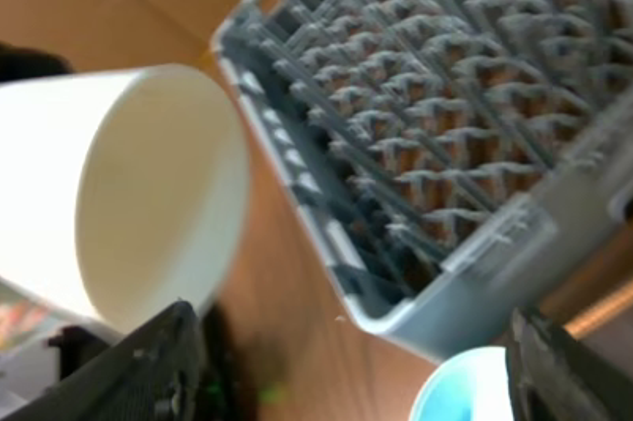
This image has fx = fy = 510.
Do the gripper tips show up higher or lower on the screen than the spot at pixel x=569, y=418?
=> The gripper tips are higher in the shot.
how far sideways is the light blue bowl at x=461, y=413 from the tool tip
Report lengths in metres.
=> 0.078 metres right, roughly.
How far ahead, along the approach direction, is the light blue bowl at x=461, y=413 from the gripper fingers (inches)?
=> 6.8 inches in the pointing direction.
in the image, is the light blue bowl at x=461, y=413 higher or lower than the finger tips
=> The light blue bowl at x=461, y=413 is lower in the image.
